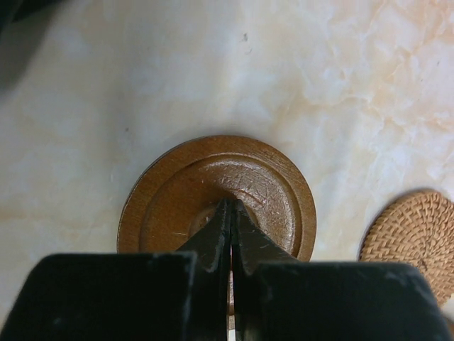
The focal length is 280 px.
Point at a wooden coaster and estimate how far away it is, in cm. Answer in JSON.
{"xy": [174, 198], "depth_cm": 14.3}
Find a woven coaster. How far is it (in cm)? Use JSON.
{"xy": [412, 232], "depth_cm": 19.1}
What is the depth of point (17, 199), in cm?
12.9
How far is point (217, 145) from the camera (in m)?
0.144
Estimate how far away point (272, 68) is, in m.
0.154
